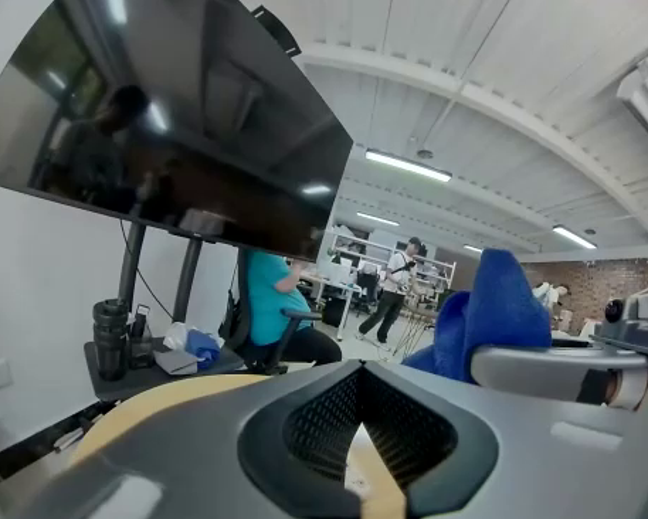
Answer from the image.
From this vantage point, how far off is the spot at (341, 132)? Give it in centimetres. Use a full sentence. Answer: The spot at (341, 132) is at a depth of 97.1 cm.
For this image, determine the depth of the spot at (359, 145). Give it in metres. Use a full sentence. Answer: The estimated depth of the spot at (359, 145) from the camera is 3.084 m.
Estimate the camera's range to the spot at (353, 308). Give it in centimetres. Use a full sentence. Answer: In this image, the depth of the spot at (353, 308) is roughly 448.1 cm.
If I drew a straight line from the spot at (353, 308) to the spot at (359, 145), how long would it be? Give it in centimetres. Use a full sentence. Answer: The vector from the spot at (353, 308) to the spot at (359, 145) has a length of 318.1 cm.
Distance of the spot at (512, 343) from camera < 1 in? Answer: No
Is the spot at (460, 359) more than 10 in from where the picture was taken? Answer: No
